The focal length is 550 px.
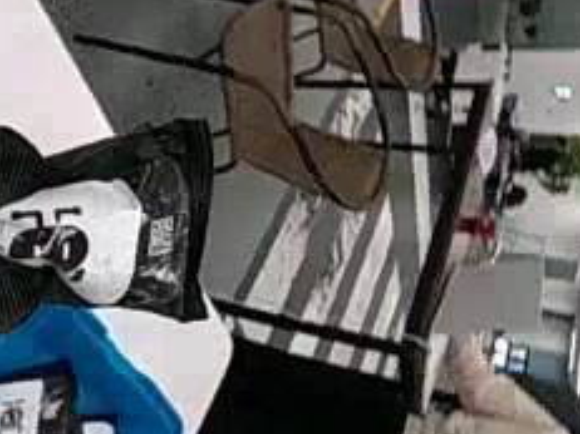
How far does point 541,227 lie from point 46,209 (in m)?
9.573

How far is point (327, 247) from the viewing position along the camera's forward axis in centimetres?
363.8

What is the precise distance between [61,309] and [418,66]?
6.406ft

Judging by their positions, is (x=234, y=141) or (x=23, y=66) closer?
(x=23, y=66)

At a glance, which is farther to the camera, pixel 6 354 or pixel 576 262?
pixel 576 262

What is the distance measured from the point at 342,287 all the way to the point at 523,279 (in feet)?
8.524

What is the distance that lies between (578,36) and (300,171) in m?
8.911

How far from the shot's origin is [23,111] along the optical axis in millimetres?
447

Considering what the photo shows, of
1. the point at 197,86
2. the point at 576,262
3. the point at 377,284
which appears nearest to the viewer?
the point at 197,86

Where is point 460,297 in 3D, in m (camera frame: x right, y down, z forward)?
(0.447, 0.215, 1.504)

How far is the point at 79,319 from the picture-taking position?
43.6cm

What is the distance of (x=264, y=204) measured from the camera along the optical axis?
271.7 centimetres

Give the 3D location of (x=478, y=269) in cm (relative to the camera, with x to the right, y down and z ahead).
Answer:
(51.9, 14.9, 158.7)

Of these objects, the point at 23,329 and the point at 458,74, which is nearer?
the point at 23,329

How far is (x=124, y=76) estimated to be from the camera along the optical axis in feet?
5.428

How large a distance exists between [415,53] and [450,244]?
89.9 cm

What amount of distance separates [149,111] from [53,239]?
5.612 feet

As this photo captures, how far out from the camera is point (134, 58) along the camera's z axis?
169.7 centimetres

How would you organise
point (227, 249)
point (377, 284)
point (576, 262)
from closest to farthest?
point (227, 249) < point (377, 284) < point (576, 262)

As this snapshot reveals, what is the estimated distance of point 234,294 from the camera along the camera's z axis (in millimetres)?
2522

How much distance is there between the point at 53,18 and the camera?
1.376m

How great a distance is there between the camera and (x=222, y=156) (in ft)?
7.200

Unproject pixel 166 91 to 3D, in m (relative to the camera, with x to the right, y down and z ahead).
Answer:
(-0.431, -0.437, 1.863)
